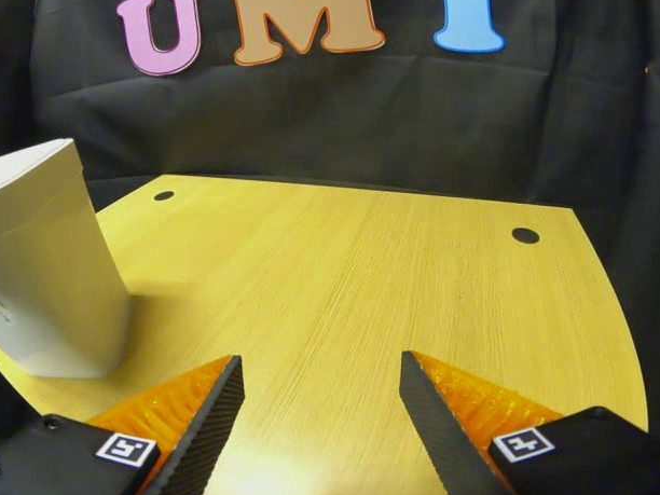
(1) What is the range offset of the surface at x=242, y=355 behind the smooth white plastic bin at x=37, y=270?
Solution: About 15.3 centimeters.
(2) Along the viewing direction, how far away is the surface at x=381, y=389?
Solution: About 36.3 centimeters.
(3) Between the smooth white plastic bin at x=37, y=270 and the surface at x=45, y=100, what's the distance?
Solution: About 113.0 centimeters.
